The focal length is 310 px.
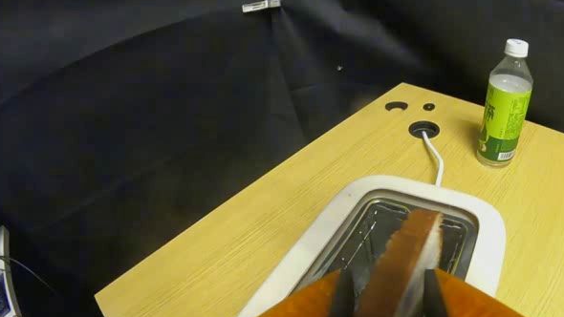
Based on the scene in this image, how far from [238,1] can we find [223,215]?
22.78 inches

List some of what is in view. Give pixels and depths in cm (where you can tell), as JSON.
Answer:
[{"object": "bread slice", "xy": [409, 251]}, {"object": "toaster", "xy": [290, 261], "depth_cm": 18.4}]

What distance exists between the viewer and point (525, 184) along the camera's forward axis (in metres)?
0.35

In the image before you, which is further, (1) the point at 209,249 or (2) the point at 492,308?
(1) the point at 209,249

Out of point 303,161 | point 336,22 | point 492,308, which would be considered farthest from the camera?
point 336,22

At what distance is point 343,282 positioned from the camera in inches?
5.17

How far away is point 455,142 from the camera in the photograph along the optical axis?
1.557ft

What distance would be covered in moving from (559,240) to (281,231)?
1.182 ft

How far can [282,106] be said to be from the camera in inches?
35.56

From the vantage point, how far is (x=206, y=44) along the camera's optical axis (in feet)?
2.27

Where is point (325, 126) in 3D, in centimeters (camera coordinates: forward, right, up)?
(92.7, 12.8, 10.9)

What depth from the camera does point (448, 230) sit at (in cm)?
16.7

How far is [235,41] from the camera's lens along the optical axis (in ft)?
2.41

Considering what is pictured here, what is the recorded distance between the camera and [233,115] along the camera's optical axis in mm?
811

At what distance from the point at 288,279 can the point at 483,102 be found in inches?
24.27

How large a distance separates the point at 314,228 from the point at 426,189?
3.19 inches

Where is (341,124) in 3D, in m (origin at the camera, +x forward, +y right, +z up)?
(0.600, 0.115, 0.076)

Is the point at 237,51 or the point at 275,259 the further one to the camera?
the point at 237,51
